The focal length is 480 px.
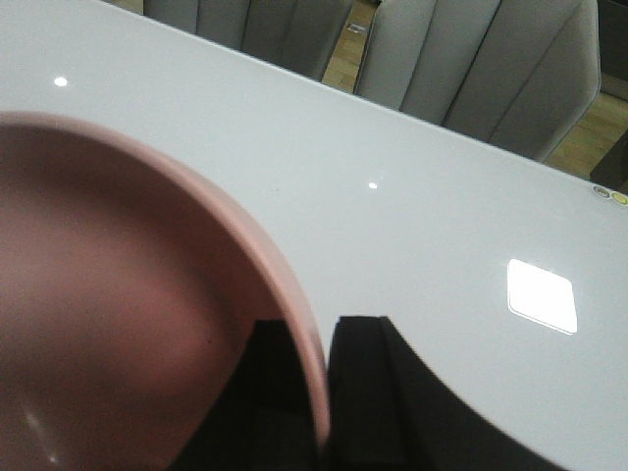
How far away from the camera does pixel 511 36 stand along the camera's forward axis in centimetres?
104.0

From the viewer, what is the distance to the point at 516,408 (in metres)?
0.428

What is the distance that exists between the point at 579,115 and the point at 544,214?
45.8 cm

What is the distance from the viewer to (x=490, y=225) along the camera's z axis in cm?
59.7

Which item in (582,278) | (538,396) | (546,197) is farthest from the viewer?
(546,197)

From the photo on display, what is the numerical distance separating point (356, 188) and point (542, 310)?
0.795 ft

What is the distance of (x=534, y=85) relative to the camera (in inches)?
40.78

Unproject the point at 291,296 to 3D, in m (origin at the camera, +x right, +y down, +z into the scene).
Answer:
(-0.004, 0.015, 0.101)

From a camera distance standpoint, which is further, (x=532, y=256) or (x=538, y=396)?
(x=532, y=256)

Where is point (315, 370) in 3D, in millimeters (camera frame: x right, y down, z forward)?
(1, 29, 95)

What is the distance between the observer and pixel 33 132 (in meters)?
0.107

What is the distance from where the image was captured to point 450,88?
1.127 meters

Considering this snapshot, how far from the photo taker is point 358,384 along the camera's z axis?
0.096m

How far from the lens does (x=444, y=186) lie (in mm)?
628

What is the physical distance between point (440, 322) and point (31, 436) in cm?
38.9

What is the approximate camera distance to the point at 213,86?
65.6 cm

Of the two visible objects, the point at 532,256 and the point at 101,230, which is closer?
the point at 101,230

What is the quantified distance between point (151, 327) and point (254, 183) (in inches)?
15.69

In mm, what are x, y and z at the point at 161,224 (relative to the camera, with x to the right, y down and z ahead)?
(-43, 0, 139)

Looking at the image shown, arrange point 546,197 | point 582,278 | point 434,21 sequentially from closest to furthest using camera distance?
1. point 582,278
2. point 546,197
3. point 434,21

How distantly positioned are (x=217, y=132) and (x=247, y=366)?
0.521 m

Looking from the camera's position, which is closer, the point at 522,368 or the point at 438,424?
the point at 438,424

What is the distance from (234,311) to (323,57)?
1018mm
